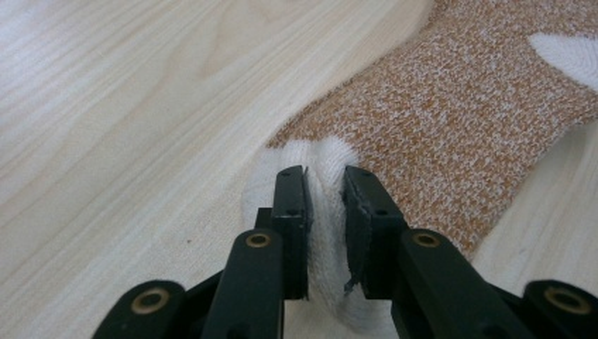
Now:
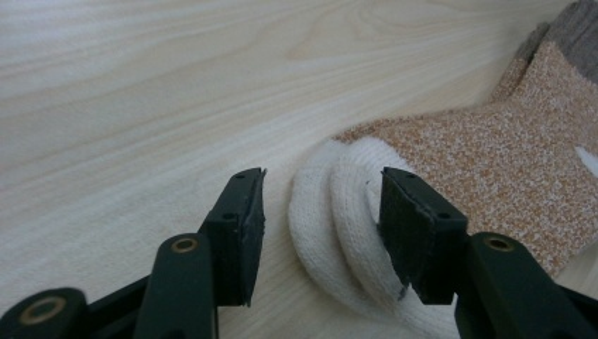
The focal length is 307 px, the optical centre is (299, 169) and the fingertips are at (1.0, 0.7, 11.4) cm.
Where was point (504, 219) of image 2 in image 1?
[454, 150]
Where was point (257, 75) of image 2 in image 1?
[178, 109]
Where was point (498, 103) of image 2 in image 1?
[429, 28]
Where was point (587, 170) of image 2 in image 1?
[542, 61]
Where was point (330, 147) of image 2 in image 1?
[265, 159]
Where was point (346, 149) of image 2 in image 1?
[279, 155]
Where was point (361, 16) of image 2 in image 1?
out of view
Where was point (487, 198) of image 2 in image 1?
[435, 132]
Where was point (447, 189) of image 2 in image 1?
[380, 144]
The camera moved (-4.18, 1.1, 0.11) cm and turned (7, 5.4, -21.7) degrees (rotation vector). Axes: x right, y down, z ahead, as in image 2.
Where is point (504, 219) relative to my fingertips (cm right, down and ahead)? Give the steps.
Same point in image 1: (454, 150)
Lens distortion: small
Corrected for the turn = (454, 150) rotated by (-7, -5.4, 21.7) degrees = (411, 238)
Parallax in x = 411 − 504 = -93 px
Pixels from centre = 411 − 299 = 112 px
Depth = (focal length × move right − pixels from centre × move ahead) / parallax = (307 × (-4.18) − 112 × 0.11) / (-93) = (-1283.26 − 12.32) / (-93) = -1295.58 / (-93) = 13.9 cm
Right of the camera = (x − centre x) × depth / focal length = (504 − 299) × 13.9 / 307 = 9.3 cm
Down from the camera = (y − centre y) × depth / focal length = (219 − 169) × 13.9 / 307 = 2.3 cm
From the fingertips = (right, down, depth) − fingertips = (9.3, 2.3, 13.9) − (1.0, 0.7, 11.4) = (8.3, 1.6, 2.5) cm
If I closed now, would that point be between the fingertips? no
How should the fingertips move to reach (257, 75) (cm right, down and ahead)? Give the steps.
Same point in image 1: (178, 109)
Lens distortion: small
Corrected for the turn = (178, 109) rotated by (-7, -5.4, 21.7) degrees = (172, 99)
Parallax in x = 172 − 257 = -85 px
Pixels from centre = 172 − 299 = -127 px
Depth = (focal length × move right − pixels from centre × move ahead) / parallax = (307 × (-4.18) − (-127) × 0.11) / (-85) = (-1283.26 − (-13.97)) / (-85) = -1269.29 / (-85) = 14.9 cm
Right of the camera = (x − centre x) × depth / focal length = (257 − 299) × 14.9 / 307 = -2.0 cm
Down from the camera = (y − centre y) × depth / focal length = (75 − 169) × 14.9 / 307 = -4.6 cm
From the fingertips = (right, down, depth) − fingertips = (-2.0, -4.6, 14.9) − (1.0, 0.7, 11.4) = (-3.0, -5.3, 3.5) cm
If I closed now, would that point be between the fingertips? no
